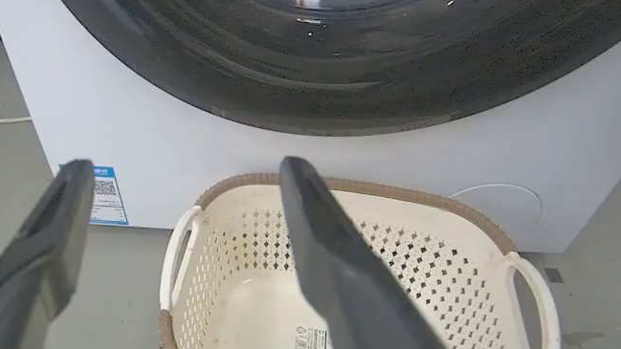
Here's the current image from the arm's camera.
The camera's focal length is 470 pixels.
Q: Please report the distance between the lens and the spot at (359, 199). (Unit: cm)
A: 52.2 cm
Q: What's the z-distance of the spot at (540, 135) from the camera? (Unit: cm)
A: 49.8 cm
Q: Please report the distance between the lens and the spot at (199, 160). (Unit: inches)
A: 20.0 in
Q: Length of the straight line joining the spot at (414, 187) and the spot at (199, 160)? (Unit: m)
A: 0.234 m
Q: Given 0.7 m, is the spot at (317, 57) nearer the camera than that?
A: Yes
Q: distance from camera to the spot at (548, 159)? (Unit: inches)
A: 20.6 in
